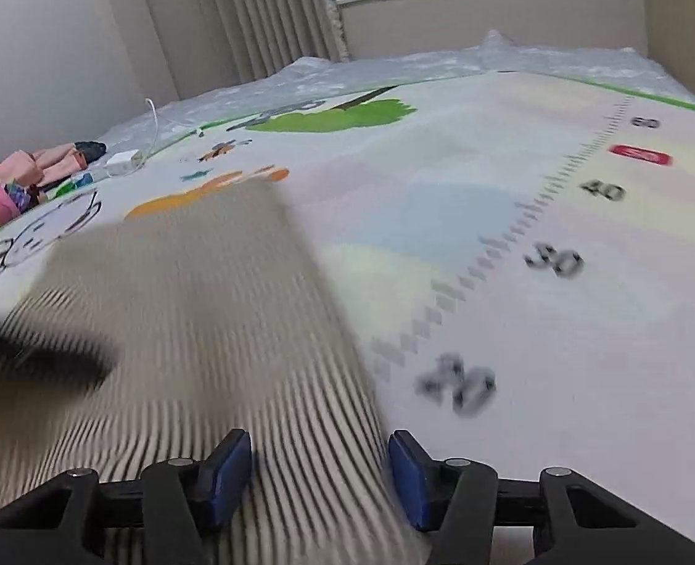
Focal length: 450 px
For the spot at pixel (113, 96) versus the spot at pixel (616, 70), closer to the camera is the spot at pixel (616, 70).
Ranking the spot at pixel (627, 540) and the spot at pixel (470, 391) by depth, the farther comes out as the spot at pixel (470, 391).
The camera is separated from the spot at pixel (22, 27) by 122.2 cm.
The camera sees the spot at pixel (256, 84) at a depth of 125.8 cm.
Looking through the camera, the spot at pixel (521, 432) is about 14.4 cm away.
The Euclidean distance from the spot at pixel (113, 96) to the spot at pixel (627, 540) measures 207.3 cm.
